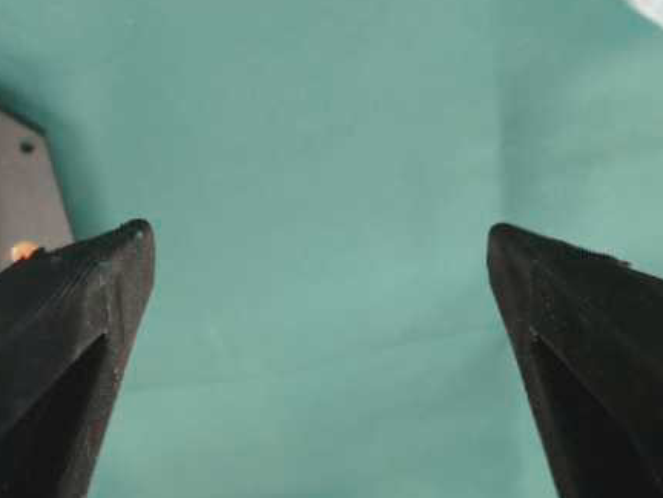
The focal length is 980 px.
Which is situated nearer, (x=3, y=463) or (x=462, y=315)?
(x=3, y=463)

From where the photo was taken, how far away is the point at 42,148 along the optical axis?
37.0 centimetres

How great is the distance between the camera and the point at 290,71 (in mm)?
388

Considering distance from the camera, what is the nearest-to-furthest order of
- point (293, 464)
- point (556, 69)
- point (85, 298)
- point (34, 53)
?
point (85, 298), point (34, 53), point (556, 69), point (293, 464)

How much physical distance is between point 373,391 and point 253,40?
0.179 m

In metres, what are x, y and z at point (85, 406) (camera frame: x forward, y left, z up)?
(0.136, 0.034, -0.022)

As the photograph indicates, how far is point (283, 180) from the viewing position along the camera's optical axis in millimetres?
409

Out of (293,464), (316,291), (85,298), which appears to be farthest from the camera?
(293,464)

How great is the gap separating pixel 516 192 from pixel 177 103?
0.499 feet

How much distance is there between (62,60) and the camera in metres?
0.372

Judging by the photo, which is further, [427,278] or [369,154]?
[427,278]

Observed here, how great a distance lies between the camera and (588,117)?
41.7cm

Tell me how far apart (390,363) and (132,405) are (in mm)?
120

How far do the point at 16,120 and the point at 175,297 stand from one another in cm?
10.6

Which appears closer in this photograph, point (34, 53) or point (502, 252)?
point (502, 252)

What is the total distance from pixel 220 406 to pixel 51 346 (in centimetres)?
34.6

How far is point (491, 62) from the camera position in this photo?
15.71 inches

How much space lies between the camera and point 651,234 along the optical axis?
0.448 m

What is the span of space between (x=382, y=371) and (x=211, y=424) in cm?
8.4

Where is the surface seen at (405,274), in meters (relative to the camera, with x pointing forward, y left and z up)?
(0.439, -0.033, -0.011)

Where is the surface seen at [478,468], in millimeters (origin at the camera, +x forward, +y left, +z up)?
(497, -74, -110)

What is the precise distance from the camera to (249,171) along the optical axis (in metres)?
0.405

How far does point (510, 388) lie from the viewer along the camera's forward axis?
47.7cm
